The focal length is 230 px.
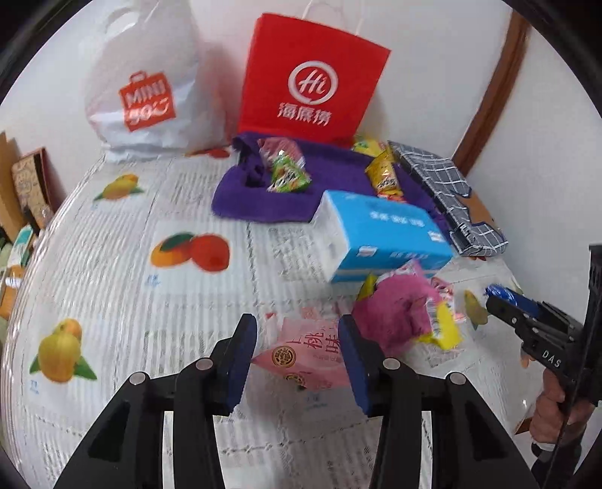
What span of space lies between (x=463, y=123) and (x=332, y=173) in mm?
556

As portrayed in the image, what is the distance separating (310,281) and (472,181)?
730mm

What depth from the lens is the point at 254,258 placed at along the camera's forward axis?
9.04 inches

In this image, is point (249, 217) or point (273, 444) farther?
point (249, 217)

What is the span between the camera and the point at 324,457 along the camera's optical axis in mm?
122

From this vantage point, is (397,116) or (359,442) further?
(397,116)

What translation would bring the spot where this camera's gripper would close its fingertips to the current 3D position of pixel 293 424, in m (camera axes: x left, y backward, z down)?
(0.003, -0.004, 0.081)

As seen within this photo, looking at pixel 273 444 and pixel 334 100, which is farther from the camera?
pixel 334 100

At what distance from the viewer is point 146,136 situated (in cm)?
27.6

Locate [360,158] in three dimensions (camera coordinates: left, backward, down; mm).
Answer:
(-129, -432, -213)

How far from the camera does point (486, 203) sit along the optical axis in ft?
1.761

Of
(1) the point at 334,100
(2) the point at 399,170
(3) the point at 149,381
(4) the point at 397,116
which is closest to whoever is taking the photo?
(3) the point at 149,381

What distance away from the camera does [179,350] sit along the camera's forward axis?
0.152 meters

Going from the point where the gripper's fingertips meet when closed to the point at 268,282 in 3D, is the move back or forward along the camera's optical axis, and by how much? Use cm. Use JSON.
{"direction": "forward", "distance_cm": 8.5}

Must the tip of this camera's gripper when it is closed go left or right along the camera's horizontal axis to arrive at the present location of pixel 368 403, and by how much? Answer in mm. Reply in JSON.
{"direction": "right", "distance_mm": 23}

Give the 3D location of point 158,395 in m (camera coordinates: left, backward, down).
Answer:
(0.047, -0.058, 0.045)

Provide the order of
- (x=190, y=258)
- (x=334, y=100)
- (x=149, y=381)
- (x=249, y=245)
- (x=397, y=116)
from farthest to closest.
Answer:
1. (x=397, y=116)
2. (x=334, y=100)
3. (x=249, y=245)
4. (x=190, y=258)
5. (x=149, y=381)

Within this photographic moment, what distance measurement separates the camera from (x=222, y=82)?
1.145 ft

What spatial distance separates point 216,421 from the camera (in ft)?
0.405

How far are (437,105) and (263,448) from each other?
0.778 meters

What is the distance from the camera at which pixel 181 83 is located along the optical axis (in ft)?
0.757

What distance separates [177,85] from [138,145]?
0.402ft

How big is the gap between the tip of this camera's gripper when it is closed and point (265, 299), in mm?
77

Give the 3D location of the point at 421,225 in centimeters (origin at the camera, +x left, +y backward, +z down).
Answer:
(-14.7, -24.3, -4.3)

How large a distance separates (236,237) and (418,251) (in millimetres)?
193

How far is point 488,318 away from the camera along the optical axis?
254 millimetres

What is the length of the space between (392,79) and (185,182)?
519 millimetres
